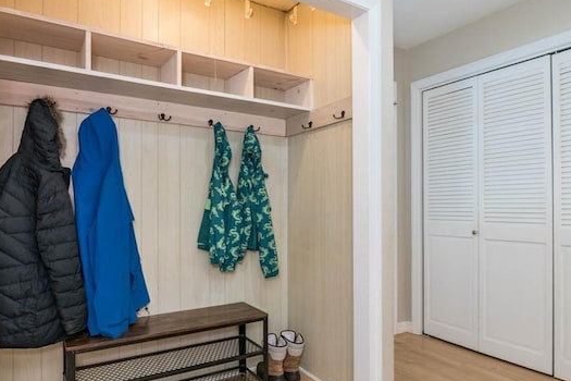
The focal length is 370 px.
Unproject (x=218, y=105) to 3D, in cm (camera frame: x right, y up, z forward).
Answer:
(-42, 53, 231)

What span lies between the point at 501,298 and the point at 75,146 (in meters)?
3.00

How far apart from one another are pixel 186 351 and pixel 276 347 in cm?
56

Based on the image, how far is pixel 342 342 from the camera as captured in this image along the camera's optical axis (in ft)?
7.17

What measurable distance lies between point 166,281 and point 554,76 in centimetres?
282

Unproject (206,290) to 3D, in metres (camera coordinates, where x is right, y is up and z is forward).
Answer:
(-0.51, -0.64, 2.36)

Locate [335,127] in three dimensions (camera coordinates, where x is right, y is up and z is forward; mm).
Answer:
(303, 380, 2295)

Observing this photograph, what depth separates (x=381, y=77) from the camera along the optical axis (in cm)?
203

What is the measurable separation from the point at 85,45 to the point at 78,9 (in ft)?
1.14

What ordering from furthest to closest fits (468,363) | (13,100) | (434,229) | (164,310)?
1. (434,229)
2. (468,363)
3. (164,310)
4. (13,100)

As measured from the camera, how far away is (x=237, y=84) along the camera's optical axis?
7.76 ft

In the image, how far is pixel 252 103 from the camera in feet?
7.54

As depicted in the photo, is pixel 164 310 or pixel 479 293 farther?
pixel 479 293

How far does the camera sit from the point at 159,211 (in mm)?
2217

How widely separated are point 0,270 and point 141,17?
4.99ft

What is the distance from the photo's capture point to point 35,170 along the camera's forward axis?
1706 millimetres

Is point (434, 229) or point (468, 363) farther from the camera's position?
point (434, 229)

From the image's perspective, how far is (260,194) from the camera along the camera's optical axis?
2.49m

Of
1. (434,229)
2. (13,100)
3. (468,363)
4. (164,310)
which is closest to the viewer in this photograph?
(13,100)

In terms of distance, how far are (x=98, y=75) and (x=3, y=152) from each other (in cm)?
61

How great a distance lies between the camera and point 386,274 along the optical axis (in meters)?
2.03

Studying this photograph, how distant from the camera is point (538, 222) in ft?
8.43
